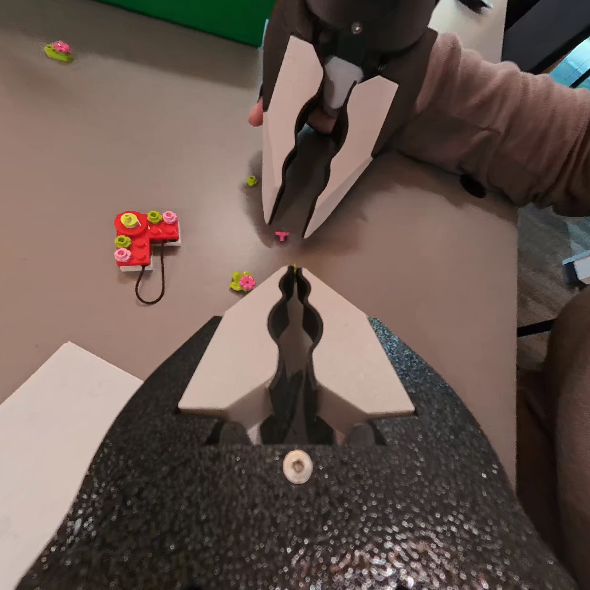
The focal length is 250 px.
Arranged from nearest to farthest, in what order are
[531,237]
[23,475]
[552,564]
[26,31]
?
[552,564], [23,475], [26,31], [531,237]

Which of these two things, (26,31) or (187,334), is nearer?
(187,334)

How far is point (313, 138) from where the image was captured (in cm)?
23.5

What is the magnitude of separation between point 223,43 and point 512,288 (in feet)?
1.225

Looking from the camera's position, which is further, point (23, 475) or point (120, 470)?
point (23, 475)

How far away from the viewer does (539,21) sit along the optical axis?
1.980 ft

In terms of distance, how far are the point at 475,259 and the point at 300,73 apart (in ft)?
0.704

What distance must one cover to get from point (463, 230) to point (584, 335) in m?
0.126

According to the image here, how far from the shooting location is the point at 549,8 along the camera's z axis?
60.4cm

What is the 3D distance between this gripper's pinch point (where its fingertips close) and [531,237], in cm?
228.5

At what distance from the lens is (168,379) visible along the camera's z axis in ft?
0.234

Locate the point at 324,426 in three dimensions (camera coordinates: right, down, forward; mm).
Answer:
(17, 76, 142)

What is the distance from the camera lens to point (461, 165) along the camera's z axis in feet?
0.858

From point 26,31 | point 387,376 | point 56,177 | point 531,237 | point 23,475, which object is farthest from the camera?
point 531,237

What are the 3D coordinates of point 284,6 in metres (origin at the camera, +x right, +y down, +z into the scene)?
(-0.006, -0.159, 0.137)

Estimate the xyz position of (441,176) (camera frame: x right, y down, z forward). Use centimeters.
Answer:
(16.1, -13.1, 27.2)

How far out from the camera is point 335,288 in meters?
0.180

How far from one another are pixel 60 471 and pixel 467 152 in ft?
1.224

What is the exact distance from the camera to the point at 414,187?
0.252 metres

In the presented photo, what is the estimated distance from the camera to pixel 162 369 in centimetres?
7.4

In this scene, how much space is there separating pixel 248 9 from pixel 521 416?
0.444 m

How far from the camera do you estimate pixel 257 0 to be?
0.742 ft

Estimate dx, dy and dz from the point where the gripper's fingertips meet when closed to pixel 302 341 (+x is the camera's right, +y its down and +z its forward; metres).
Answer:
(0.005, 0.045, 0.005)

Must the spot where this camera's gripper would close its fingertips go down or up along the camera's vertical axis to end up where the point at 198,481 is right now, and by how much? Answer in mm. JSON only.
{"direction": "down", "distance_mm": 51}

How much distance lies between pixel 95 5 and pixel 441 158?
0.348 metres

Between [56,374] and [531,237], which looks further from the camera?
[531,237]

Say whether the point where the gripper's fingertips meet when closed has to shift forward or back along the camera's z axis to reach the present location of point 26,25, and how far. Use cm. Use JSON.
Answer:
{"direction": "forward", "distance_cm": 3.6}
